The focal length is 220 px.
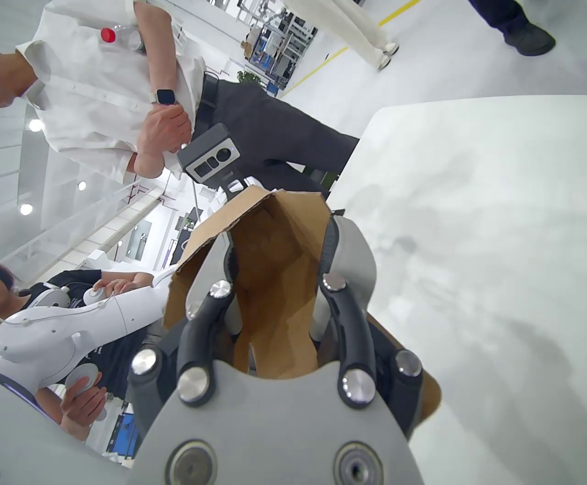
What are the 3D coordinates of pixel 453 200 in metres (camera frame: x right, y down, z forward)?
(0.237, -0.045, 0.295)

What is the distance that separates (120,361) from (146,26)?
0.810m

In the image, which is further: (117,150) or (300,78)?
(300,78)

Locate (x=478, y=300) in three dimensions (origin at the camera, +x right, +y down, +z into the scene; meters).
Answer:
(0.219, 0.077, 0.232)

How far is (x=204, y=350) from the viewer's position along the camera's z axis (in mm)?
64

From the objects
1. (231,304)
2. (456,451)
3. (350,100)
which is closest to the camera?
(231,304)

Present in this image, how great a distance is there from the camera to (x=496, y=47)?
0.892 metres

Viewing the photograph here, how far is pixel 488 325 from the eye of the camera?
21.5 cm

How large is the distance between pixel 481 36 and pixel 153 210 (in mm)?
5904

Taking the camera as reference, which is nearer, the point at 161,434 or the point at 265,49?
the point at 161,434

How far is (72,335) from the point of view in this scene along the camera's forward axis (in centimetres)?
39.6

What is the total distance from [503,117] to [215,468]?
1.396ft

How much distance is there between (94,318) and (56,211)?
5.212m

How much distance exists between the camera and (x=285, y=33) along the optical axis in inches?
153.15

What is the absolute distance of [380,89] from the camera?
1.635 meters

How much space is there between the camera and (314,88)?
9.999 feet

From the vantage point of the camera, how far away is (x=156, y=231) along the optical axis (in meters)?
5.077

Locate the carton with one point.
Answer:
(275, 256)
